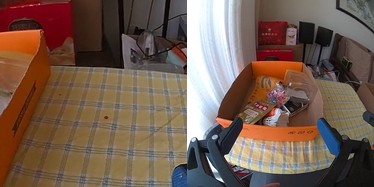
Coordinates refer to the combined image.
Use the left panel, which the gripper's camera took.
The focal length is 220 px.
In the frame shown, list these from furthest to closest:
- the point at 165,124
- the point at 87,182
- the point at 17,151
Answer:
the point at 165,124 → the point at 17,151 → the point at 87,182

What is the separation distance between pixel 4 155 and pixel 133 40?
68.0 centimetres

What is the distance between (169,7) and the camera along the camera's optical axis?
3.101 feet

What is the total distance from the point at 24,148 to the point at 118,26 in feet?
2.997

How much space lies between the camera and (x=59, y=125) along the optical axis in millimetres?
331

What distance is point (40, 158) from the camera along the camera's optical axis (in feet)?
0.930

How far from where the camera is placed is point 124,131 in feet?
1.041

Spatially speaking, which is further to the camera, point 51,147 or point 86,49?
point 86,49

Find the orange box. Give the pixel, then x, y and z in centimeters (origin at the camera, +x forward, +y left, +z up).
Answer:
(7,135), at (24.1, 10.2, -4.9)

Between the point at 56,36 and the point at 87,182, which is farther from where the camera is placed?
the point at 56,36

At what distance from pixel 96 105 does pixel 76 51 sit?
502 mm

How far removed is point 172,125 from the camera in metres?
0.324

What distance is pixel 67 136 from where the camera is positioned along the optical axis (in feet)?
1.025

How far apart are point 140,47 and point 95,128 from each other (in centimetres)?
51.0

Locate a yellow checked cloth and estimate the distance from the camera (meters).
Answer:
(122,148), 0.293 meters

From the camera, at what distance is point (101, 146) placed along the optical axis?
0.978 ft

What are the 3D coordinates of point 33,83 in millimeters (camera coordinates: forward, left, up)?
(320, 91, 15)

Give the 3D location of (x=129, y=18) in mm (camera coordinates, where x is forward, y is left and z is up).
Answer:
(1080, -194, 397)

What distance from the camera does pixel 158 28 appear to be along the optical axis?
3.611ft
